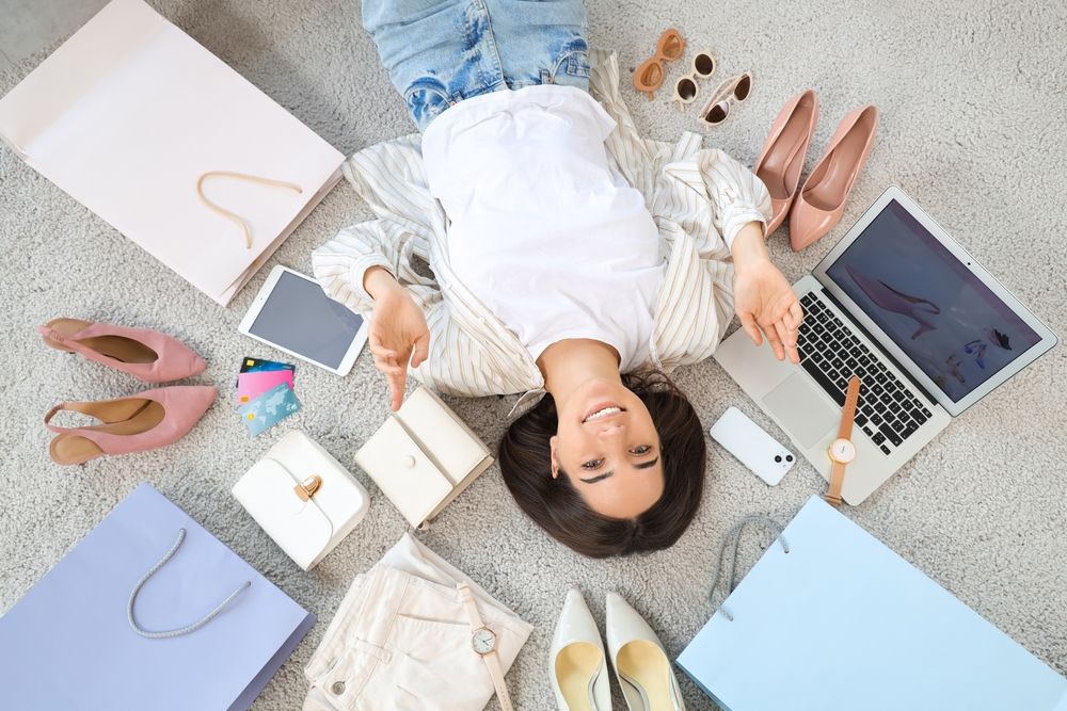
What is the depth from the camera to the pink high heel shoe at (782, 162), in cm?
136.5
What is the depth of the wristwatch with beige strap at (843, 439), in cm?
122.4
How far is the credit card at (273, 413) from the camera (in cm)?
132.2
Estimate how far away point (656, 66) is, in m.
1.437
